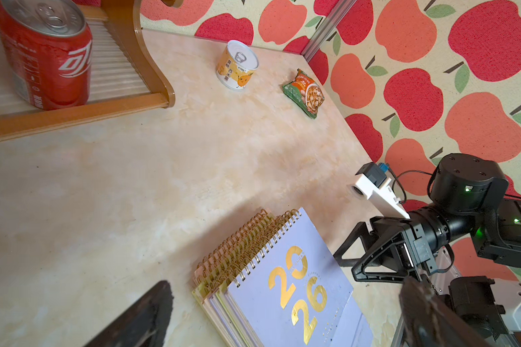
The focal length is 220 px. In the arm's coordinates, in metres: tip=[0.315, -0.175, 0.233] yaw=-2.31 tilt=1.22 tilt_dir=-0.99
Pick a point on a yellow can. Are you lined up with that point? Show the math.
Yellow can: at (238, 64)
Where the gripper would land if it went straight down: (165, 328)
Error right in the image ≈ 0.000 m
Error up in the image ≈ 0.403 m
Image right, in the arm's axes = (cos(yaw), sin(yaw)) = (cos(-2.31), sin(-2.31)) = (-0.674, -0.739)
Image up, in the arm's axes = (-sin(yaw), cos(yaw)) = (0.739, -0.674)
Move = error right * image right + error up * image up = 0.000 * (-0.674, -0.739) + 0.403 * (0.739, -0.674) = (0.298, -0.272) m
Target = tip + move = (0.315, -0.175) + (0.298, -0.272) = (0.613, -0.447) m
Length of the move = sqrt(0.298^2 + (-0.272)^2) = 0.403 m
Lined up (within 0.02 m)? 0.403 >= 0.02, so no
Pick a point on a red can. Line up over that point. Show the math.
Red can: at (44, 30)
Where the gripper would land if it went straight down: (165, 328)
Error right in the image ≈ -0.184 m
Error up in the image ≈ 0.185 m
Image right, in the arm's axes = (cos(yaw), sin(yaw)) = (cos(-2.31), sin(-2.31)) = (-0.674, -0.739)
Image up, in the arm's axes = (-sin(yaw), cos(yaw)) = (0.739, -0.674)
Move = error right * image right + error up * image up = -0.184 * (-0.674, -0.739) + 0.185 * (0.739, -0.674) = (0.261, 0.011) m
Target = tip + move = (0.315, -0.175) + (0.261, 0.011) = (0.576, -0.164) m
Length of the move = sqrt(0.261^2 + 0.011^2) = 0.261 m
Lined up before moving (within 0.02 m)? 0.261 >= 0.02, so no
